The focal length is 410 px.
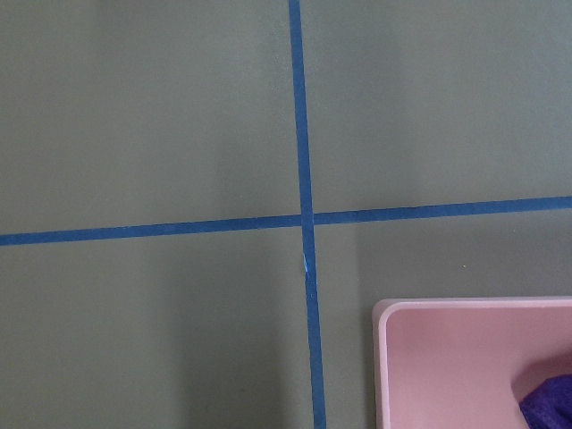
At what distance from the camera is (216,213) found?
362 millimetres

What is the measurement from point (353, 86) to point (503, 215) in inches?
6.61

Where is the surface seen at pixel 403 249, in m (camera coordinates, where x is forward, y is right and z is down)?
(0.347, 0.098, 0.031)

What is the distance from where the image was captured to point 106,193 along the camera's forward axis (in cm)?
37.1

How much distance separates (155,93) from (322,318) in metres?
0.25

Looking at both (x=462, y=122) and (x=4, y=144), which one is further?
(x=4, y=144)

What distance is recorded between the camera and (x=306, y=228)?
355 mm

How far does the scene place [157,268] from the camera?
361 millimetres

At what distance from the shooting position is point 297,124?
364 millimetres

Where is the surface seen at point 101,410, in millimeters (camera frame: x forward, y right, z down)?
(353, -159, 169)

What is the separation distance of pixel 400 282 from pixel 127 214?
0.24 m

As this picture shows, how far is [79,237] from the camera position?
369mm

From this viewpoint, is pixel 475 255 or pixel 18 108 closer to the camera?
pixel 475 255

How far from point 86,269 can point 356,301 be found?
0.24 metres

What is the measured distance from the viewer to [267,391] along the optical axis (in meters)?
0.34

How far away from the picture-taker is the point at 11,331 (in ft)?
1.20

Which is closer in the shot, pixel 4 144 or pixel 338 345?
pixel 338 345

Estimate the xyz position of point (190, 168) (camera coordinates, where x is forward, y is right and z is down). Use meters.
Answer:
(0.367, -0.085, -0.040)

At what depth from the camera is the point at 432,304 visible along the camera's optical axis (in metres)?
0.25

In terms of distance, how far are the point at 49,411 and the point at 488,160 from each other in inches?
17.08

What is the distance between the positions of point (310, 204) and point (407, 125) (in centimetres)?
10.8
